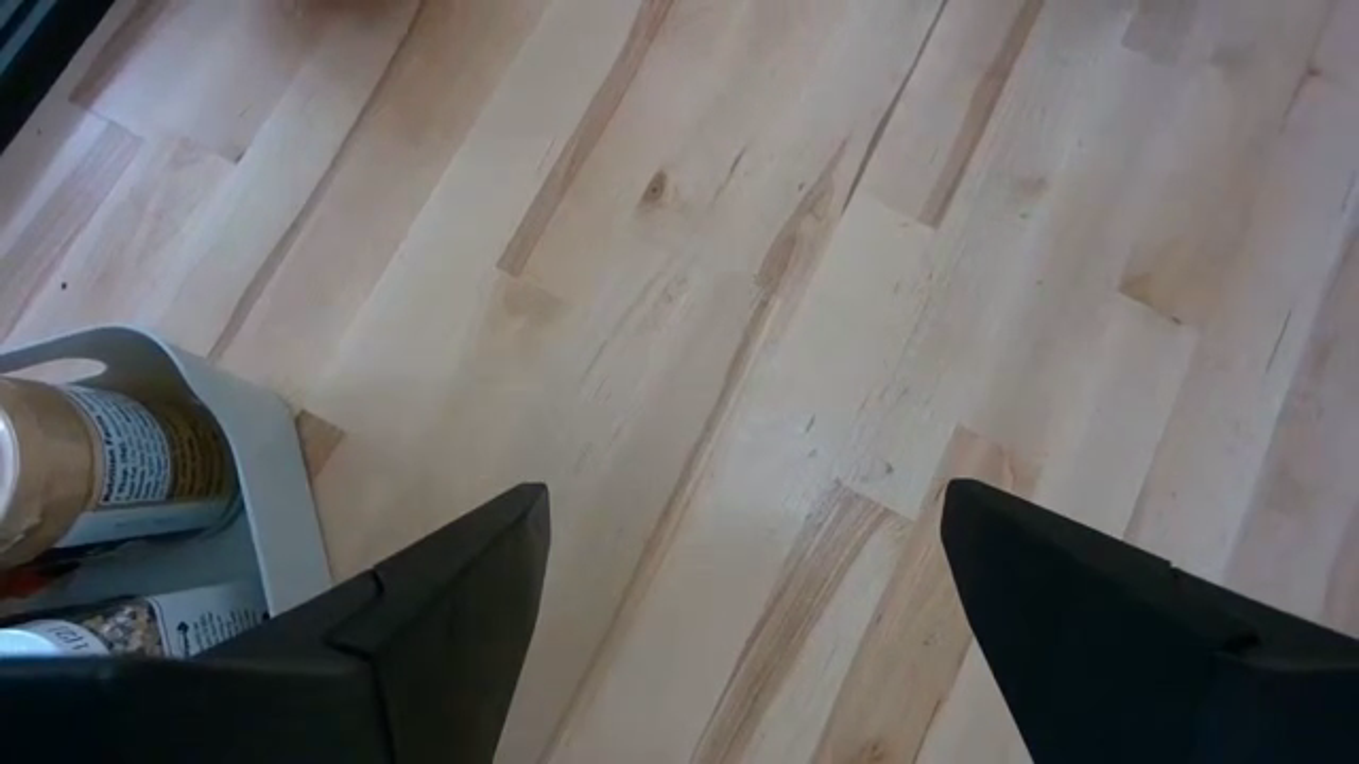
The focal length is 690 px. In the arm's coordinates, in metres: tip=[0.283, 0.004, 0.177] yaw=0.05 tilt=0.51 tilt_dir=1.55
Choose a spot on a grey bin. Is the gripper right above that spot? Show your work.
Grey bin: at (279, 459)
Spot straight below the gripper: (695, 504)
Error right in the picture ≈ -0.168 m
Error up in the picture ≈ 0.018 m
Picture right, in the arm's axes = (cos(yaw), sin(yaw)) = (cos(0.05), sin(0.05)) = (0.999, 0.050)
Picture up, in the arm's axes = (-sin(yaw), cos(yaw)) = (-0.050, 0.999)
Move = error right × picture right + error up × picture up = -0.168 × (0.999, 0.050) + 0.018 × (-0.050, 0.999) = (-0.169, 0.010) m
Goal = tip + move = (0.283, 0.004) + (-0.169, 0.010) = (0.114, 0.014) m
Length of the move = √((-0.169)² + 0.010²) = 0.169 m
Lined up (within 0.02 m)? 0.169 ≥ 0.02, so no
